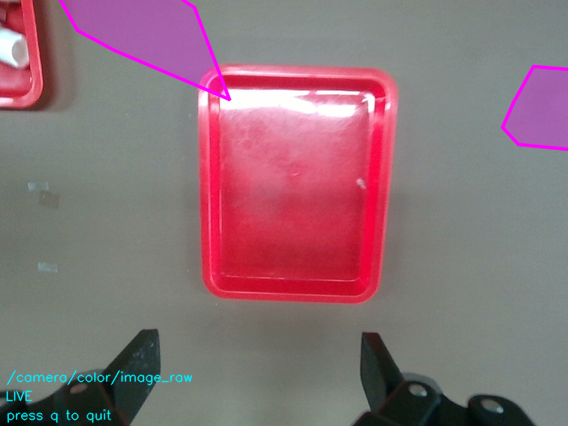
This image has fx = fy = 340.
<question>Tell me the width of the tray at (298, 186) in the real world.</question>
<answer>About 265 mm.</answer>
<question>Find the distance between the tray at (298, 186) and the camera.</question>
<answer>The depth is 509 mm.</answer>
